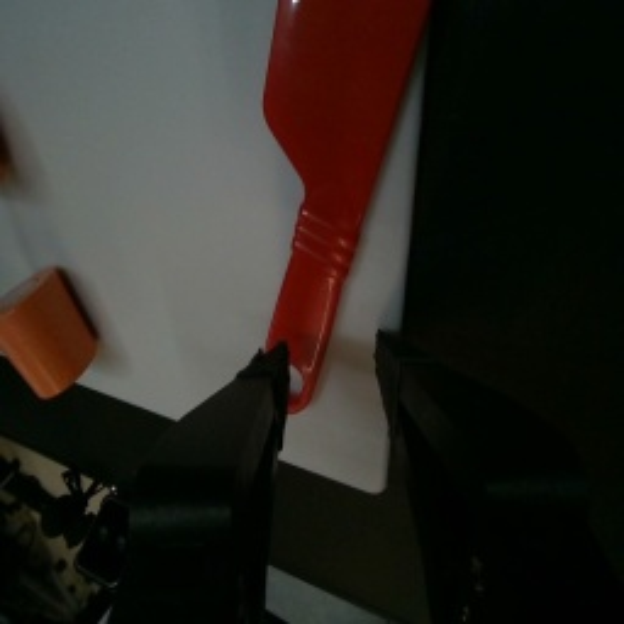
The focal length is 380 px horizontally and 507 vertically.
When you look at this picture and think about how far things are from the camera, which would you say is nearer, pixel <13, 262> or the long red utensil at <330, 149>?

the long red utensil at <330, 149>

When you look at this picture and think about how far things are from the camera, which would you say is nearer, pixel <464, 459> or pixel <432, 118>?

pixel <464, 459>

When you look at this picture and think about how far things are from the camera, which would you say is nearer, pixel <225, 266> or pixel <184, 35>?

pixel <184, 35>

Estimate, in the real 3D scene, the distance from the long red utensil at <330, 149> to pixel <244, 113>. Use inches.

1.3 inches

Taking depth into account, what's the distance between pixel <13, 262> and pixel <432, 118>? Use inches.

9.1 inches

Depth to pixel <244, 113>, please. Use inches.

4.8 inches

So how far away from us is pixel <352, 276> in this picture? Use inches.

5.2 inches

